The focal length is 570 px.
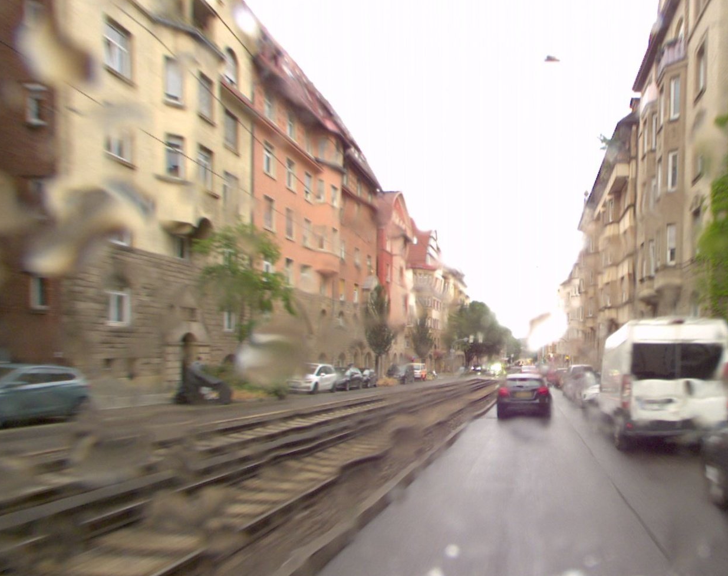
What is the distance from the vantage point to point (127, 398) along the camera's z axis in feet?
84.6

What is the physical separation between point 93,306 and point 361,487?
1994cm

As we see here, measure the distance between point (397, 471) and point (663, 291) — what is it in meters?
20.4

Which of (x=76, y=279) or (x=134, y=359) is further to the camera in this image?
(x=134, y=359)

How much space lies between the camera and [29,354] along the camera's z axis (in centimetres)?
2412

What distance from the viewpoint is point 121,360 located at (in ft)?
84.9

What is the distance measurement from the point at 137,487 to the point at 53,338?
60.0 ft

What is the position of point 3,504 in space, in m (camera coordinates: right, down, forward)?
(-3.64, 2.31, 6.89)

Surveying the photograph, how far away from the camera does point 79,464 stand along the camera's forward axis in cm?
997

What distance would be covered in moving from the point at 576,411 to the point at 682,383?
41.2 ft

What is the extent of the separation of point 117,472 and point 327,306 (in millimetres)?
39569

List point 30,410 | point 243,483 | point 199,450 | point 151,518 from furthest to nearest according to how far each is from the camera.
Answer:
point 30,410
point 199,450
point 243,483
point 151,518

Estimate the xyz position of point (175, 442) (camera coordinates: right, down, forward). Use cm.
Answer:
(-354, 308, 1229)

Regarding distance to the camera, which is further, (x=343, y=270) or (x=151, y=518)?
(x=343, y=270)

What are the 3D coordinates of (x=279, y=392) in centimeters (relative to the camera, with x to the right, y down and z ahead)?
(-359, 486, 2782)

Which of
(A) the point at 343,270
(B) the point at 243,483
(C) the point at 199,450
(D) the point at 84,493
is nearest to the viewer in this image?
(D) the point at 84,493

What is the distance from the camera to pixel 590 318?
55.5 m

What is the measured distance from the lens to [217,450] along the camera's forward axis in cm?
1084

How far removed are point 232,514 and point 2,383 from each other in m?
10.8

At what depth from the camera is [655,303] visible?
27.0 m

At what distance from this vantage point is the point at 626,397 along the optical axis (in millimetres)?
9404

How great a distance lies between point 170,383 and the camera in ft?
92.8

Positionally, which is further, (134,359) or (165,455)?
(134,359)
